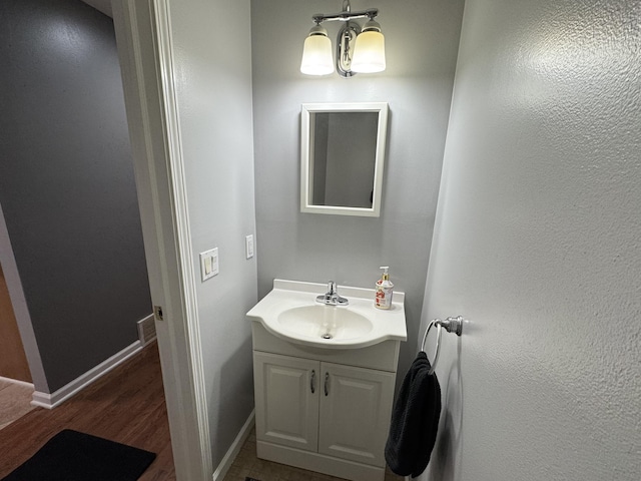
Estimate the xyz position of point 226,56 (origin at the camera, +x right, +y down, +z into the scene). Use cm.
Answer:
(-41, -80, 125)

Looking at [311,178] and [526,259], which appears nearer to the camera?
[526,259]

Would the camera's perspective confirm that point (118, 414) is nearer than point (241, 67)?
No

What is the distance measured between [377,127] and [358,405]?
1.32 m

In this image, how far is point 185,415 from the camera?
3.97 feet

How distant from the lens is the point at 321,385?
1.35 metres

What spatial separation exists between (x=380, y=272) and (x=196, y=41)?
1.30 meters

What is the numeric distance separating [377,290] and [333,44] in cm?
123

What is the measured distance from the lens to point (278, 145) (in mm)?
1517

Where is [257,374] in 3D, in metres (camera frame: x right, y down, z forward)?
(-0.31, 0.65, 1.40)

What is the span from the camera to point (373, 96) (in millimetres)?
1383

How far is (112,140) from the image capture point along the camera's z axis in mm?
2035

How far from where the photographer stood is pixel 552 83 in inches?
17.0

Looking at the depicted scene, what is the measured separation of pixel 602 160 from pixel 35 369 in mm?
2653

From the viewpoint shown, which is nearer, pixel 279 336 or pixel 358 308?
pixel 279 336

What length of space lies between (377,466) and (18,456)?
1.85m

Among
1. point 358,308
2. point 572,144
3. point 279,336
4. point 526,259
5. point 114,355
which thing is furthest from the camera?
point 114,355

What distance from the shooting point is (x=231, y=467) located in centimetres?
149

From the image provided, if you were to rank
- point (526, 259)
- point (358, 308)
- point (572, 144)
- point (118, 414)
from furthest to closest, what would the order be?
point (118, 414) > point (358, 308) > point (526, 259) > point (572, 144)

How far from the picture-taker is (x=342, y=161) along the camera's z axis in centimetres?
148

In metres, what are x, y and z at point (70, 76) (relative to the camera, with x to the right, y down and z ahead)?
(-1.52, -1.00, 1.75)

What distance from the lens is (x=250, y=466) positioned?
1497 mm

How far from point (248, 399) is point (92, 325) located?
1246mm
